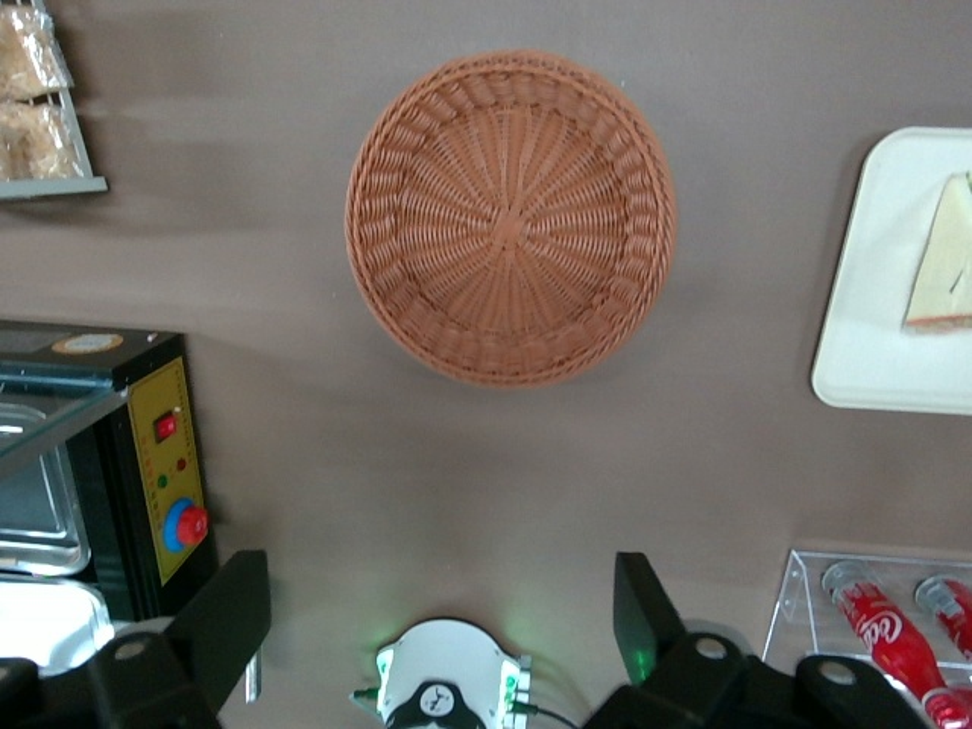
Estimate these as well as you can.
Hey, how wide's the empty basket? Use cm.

~29.1 cm.

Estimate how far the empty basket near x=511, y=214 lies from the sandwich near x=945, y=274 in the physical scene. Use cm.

~41.6 cm.

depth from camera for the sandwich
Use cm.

~55.6 cm.

